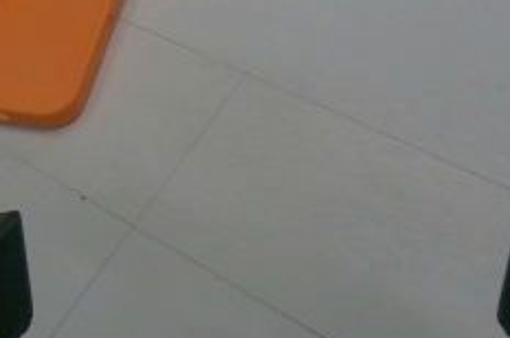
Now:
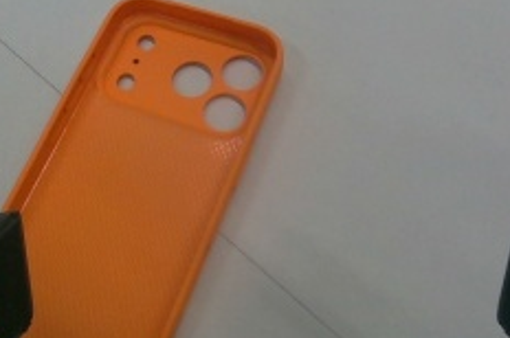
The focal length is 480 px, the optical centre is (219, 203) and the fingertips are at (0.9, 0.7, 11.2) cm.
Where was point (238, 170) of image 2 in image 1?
out of view
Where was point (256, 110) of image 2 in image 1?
out of view
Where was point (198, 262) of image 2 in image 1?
[105, 27]
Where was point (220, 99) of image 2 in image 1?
out of view
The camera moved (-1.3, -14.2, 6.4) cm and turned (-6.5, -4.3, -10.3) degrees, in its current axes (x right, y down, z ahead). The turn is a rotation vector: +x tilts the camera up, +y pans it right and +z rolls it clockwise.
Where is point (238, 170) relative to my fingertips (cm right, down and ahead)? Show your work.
Match in image 1: out of view, so can't triangulate
Depth by eye ≈ 17.6 cm
Right of the camera = (x - centre x) × depth / focal length = (238 - 219) × 17.6 / 480 = 0.7 cm
Down from the camera = (y - centre y) × depth / focal length = (170 - 203) × 17.6 / 480 = -1.2 cm
Offset = (right, down, depth) - fingertips = (0.7, -1.2, 17.6) - (0.9, 0.7, 11.2) = (-0.2, -1.9, 6.4) cm
Between the fingers? no
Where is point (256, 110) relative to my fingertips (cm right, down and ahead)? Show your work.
Match in image 1: out of view, so can't triangulate
Depth by eye ≈ 18.1 cm
Right of the camera = (x - centre x) × depth / focal length = (256 - 219) × 18.1 / 480 = 1.4 cm
Down from the camera = (y - centre y) × depth / focal length = (110 - 203) × 18.1 / 480 = -3.5 cm
Offset = (right, down, depth) - fingertips = (1.4, -3.5, 18.1) - (0.9, 0.7, 11.2) = (0.5, -4.2, 6.9) cm
Between the fingers? no
